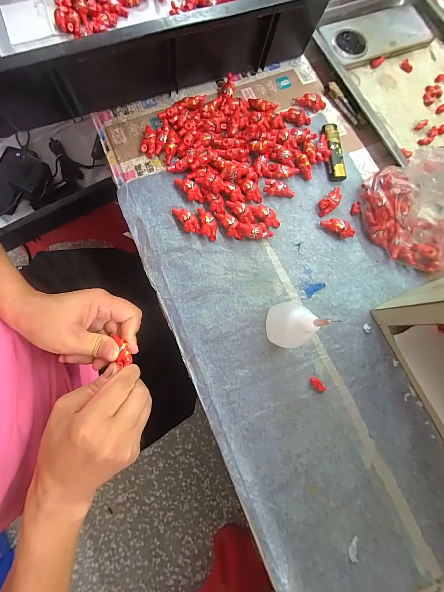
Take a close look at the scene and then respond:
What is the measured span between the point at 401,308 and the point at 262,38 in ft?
1.192

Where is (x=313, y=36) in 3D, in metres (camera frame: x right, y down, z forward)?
(0.124, -0.364, 0.337)

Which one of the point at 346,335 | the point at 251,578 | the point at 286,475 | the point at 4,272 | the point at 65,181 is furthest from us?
the point at 251,578

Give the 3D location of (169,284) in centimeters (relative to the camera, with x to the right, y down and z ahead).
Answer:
(-6.4, -1.7, 29.4)

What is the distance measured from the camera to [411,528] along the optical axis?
0.975 ft

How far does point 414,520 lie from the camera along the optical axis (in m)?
0.298

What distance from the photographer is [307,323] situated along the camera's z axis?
0.233 metres

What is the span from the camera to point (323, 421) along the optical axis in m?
0.299

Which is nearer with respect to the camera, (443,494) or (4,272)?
(4,272)

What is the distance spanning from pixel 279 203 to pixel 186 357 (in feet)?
0.720

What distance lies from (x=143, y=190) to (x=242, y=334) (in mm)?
212

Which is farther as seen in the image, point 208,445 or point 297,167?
point 208,445

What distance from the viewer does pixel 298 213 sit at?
12.82 inches

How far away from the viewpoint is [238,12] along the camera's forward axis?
24.8 cm

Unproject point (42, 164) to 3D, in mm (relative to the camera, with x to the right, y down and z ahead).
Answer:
(-387, -283, 486)

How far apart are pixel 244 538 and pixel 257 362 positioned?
907 millimetres

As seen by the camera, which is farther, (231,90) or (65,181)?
(65,181)

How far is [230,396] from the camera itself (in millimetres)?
288

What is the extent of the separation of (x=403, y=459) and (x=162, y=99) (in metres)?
0.513

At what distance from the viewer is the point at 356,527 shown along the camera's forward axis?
290 mm

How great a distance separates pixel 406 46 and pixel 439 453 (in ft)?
1.759

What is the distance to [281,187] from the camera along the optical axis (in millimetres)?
314

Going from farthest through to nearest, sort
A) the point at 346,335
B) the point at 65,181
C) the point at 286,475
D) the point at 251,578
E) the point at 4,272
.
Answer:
1. the point at 251,578
2. the point at 65,181
3. the point at 346,335
4. the point at 286,475
5. the point at 4,272
